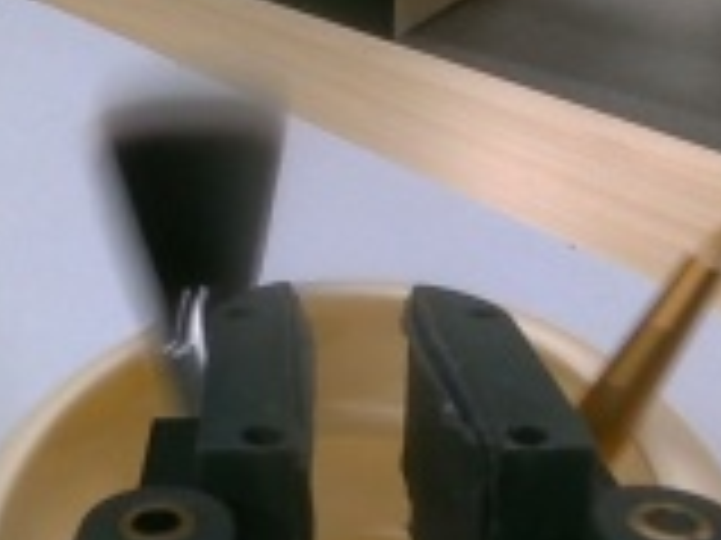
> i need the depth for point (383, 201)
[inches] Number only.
13.2
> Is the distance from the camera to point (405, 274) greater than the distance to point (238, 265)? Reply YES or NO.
YES
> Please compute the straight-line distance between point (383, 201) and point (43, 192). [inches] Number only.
4.9
